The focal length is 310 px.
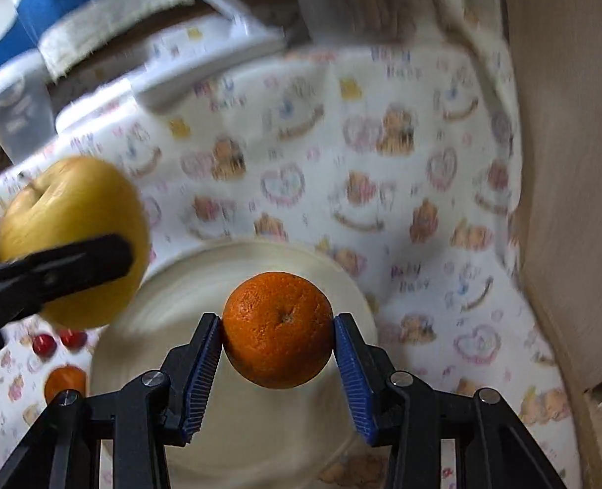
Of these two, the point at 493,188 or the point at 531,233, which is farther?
the point at 493,188

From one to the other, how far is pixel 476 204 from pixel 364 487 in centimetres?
22.8

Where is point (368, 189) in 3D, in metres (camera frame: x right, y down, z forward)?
(0.050, -0.041, 0.219)

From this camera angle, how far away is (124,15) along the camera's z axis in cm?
19.7

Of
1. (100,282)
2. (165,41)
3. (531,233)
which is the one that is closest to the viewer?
(100,282)

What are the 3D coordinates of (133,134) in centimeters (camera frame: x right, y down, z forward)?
(-13.2, -8.8, 20.5)

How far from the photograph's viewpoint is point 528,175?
0.579ft

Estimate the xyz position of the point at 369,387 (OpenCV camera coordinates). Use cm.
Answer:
(1.8, 3.7, 7.2)

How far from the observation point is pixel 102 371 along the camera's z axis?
169mm

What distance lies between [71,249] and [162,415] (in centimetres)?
6.6

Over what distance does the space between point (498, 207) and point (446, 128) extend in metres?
0.08

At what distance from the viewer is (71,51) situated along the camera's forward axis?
6.98 inches

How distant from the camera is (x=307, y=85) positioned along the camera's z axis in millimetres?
194

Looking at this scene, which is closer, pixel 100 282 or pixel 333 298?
pixel 100 282

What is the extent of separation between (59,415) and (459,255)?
27.7 centimetres

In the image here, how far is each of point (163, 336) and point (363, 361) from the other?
0.17m

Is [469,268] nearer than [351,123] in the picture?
No

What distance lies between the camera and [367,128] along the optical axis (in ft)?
0.67

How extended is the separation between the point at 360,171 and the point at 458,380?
6.31 inches

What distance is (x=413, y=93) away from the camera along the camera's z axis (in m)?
0.19

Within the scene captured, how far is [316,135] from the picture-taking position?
0.21 m

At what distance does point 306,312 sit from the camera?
0.11 metres

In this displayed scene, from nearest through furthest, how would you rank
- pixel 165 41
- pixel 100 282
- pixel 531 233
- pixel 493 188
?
pixel 100 282 < pixel 531 233 < pixel 493 188 < pixel 165 41
